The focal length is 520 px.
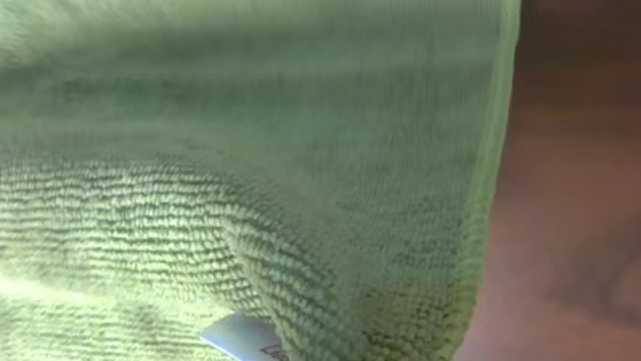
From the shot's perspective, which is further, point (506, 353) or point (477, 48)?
point (506, 353)

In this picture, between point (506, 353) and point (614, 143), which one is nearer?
point (614, 143)

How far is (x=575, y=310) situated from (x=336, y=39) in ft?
0.356

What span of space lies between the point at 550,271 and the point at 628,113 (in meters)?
0.050

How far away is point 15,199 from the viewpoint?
0.489 feet

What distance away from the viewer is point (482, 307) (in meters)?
0.162

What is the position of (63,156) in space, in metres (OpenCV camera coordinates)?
(-0.073, -0.007, 0.150)

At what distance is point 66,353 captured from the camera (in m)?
0.164

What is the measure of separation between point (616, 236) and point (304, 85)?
101 millimetres

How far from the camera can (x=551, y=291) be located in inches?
6.13

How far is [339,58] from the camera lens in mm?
151

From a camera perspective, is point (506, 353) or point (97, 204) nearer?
point (97, 204)

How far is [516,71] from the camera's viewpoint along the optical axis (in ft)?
0.474

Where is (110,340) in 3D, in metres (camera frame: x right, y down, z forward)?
(-0.065, 0.050, 0.161)

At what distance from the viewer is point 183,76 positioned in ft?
0.528

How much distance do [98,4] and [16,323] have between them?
0.105m

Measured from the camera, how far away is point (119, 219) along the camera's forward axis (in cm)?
13.8

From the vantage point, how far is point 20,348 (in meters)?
0.169

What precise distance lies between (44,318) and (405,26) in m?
0.143

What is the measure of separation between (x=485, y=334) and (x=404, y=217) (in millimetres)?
50

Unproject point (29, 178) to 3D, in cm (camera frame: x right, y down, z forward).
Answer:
(-8.2, 0.0, 14.9)
